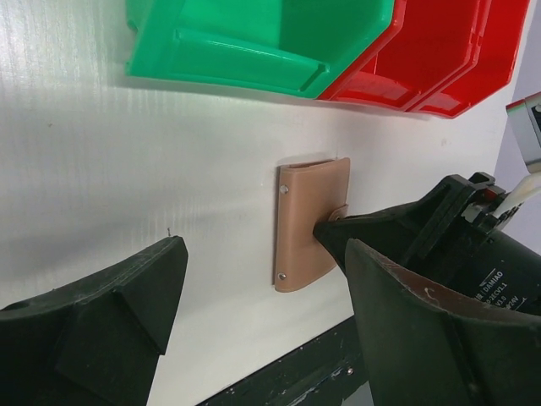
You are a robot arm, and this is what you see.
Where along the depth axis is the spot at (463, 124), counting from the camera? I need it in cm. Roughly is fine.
48 cm
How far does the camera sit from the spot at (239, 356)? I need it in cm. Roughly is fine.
28 cm
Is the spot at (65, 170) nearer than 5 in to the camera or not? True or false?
false
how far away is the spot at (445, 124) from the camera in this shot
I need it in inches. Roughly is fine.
17 in
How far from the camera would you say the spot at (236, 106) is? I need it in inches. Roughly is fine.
8 in
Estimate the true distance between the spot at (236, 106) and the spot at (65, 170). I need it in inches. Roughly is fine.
4 in
